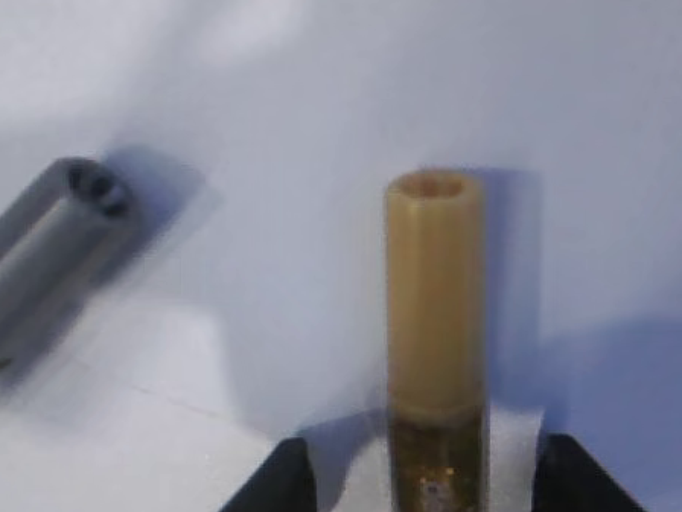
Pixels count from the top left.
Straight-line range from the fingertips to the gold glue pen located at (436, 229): 4.6 centimeters.
